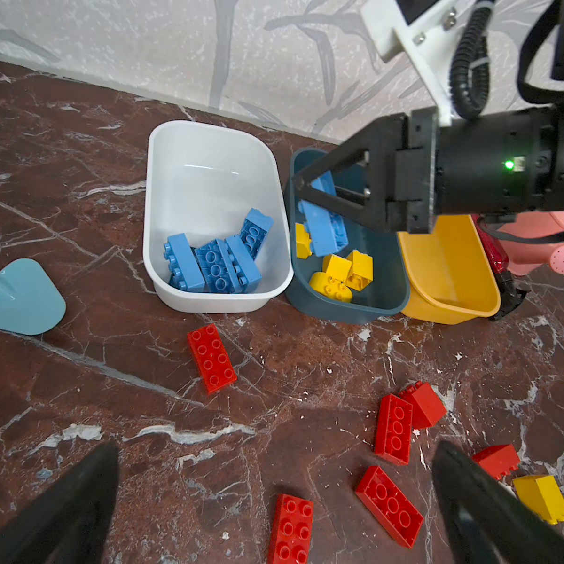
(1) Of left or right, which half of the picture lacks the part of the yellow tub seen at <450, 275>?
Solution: left
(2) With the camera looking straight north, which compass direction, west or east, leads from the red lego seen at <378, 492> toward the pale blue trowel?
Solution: west
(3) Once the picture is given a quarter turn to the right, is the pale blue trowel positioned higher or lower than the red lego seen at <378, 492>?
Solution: higher
